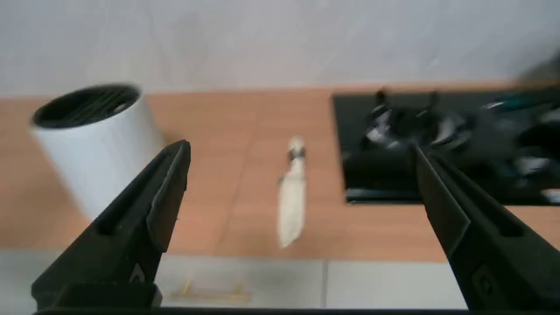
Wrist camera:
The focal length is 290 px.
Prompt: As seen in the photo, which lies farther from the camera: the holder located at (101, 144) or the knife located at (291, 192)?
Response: The knife.

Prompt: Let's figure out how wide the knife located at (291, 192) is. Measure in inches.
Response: 1.8 inches.

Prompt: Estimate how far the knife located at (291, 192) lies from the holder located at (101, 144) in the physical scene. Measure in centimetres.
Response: 28.7 centimetres.

